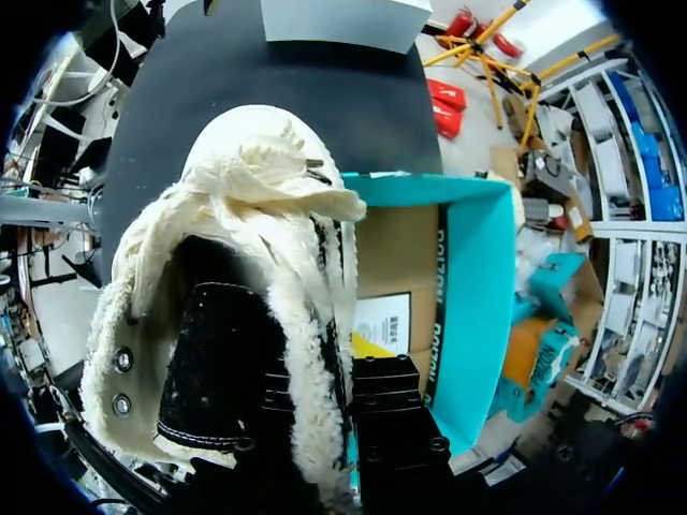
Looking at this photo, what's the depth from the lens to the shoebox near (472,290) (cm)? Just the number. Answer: 27.0
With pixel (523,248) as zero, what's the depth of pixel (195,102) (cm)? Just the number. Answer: -76.1
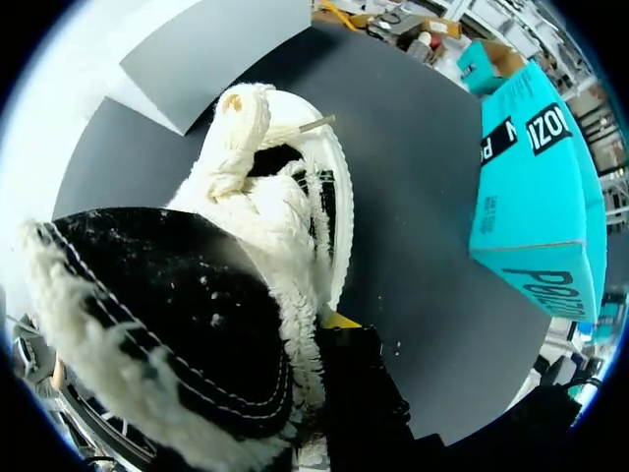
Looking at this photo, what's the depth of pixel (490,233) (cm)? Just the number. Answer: 16.2
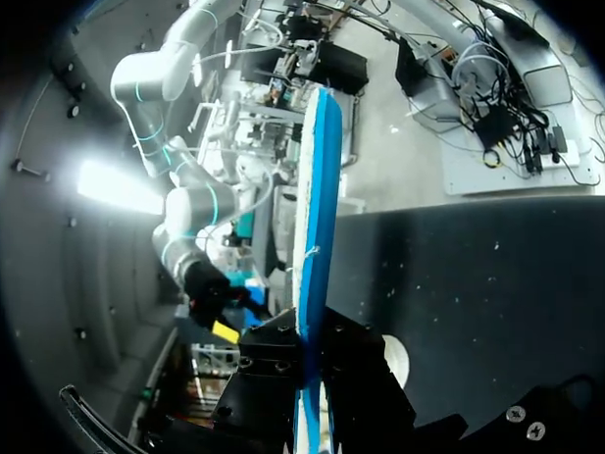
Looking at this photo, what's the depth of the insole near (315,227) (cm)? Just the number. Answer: 7.5
